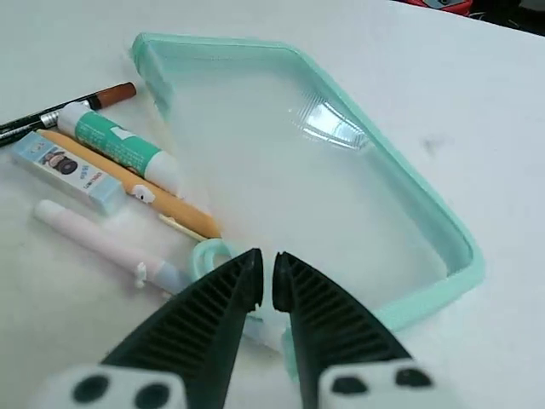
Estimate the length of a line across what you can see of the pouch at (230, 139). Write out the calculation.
Physical size ~ 24.0 cm
Opposite edges: (137, 36), (401, 327)
Size in pixels = sqrt((401 - 137)**2 + (327 - 36)**2) = 393 px
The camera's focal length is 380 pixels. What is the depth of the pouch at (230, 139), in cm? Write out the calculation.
Depth = focal length * physical size / size in pixels = 380 * 24.0 / 393 = 23.2 cm
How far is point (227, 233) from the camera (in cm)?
21.2
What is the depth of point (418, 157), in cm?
27.3
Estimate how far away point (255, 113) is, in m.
0.27
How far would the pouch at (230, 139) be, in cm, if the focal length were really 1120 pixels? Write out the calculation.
Depth = focal length * physical size / size in pixels = 1120 * 24.0 / 393 = 68.4 cm
